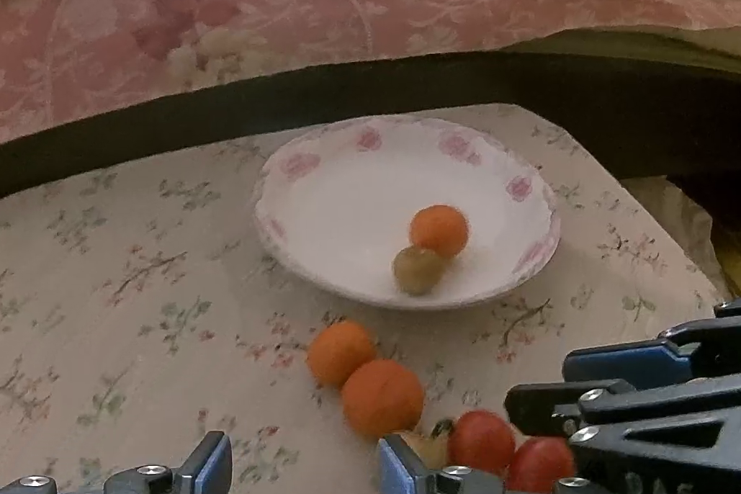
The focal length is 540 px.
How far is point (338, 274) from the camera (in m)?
0.294
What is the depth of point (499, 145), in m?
0.336
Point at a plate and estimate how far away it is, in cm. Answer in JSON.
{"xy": [331, 210], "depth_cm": 33.6}
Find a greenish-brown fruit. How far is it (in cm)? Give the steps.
Pixel: (415, 269)
Endpoints: (393, 260), (439, 282)
Size in pixels = sqrt((439 - 393)^2 + (282 - 260)^2) = 51 px
Actual size ≈ 2.7 cm
Depth = focal length * actual size / size in pixels = 540 * 2.7 / 51 = 28.6 cm
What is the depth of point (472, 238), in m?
0.315
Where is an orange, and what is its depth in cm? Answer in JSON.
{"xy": [439, 230], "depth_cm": 28.3}
